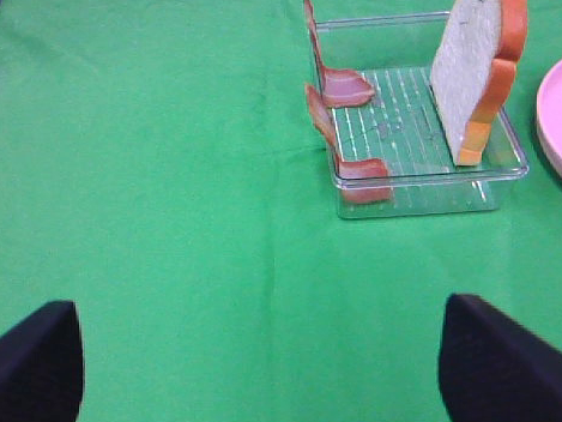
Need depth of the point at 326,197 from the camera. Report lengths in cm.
45.9 cm
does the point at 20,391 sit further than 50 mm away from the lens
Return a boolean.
true
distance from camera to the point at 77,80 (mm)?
551 mm
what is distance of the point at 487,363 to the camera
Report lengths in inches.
4.1 in
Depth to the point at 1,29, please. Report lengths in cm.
60.4 cm
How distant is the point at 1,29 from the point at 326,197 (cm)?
40.0 cm
